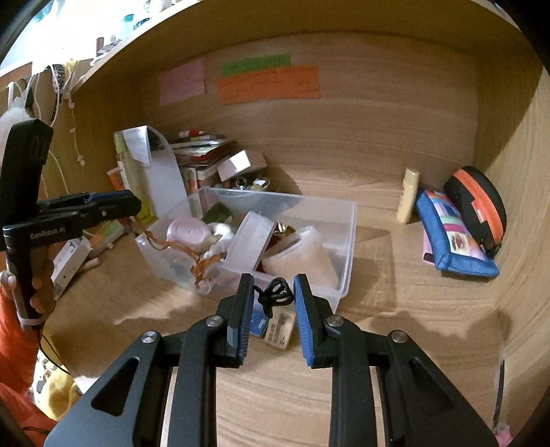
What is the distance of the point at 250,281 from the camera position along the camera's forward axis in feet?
0.348

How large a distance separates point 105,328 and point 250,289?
0.270m

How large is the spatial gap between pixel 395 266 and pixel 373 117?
25.3cm

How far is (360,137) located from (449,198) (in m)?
0.196

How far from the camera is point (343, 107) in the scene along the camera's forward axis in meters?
0.315

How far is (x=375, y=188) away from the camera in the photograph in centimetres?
37.7

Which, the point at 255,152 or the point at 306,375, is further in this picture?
the point at 255,152

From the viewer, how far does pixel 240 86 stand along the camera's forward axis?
35.0 cm

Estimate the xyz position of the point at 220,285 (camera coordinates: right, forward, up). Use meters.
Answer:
(-0.056, 0.221, -0.062)

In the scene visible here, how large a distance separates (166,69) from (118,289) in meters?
0.492

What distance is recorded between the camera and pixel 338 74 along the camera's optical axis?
0.924 ft

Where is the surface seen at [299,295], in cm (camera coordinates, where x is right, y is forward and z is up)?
(1.4, 10.0, -3.3)

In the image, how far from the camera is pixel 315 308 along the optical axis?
0.084m

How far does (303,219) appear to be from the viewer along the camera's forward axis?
12.71 inches

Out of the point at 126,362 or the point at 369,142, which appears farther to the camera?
the point at 369,142

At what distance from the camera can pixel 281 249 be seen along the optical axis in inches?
8.49

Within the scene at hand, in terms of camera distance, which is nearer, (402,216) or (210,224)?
(210,224)

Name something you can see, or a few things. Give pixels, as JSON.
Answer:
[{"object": "black wire clip", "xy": [275, 296]}, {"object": "clear plastic bin", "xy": [347, 240]}]
